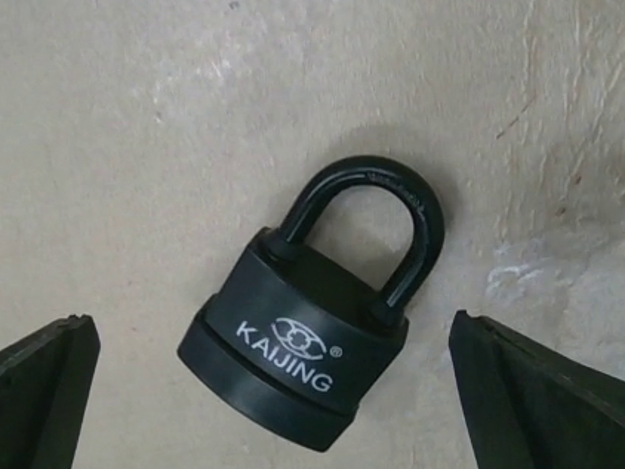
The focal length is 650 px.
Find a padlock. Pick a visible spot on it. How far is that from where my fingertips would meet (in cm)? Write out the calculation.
Where the fingertips would meet: at (274, 327), depth ≈ 14.8 cm
Padlock: at (295, 338), depth ≈ 18.1 cm
Forward = object depth - fingertip depth = 18.1 - 14.8 = 3.3 cm
Right of the fingertips ≈ 0.5 cm
Down from the fingertips ≈ 0.9 cm
Total distance = sqrt(forward^2 + right^2 + down^2) = sqrt(3.3^2 + 0.5^2 + 0.9^2) = 3.5 cm
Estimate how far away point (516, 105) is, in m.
0.163
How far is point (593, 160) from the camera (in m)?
0.162
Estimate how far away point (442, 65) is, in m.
0.165
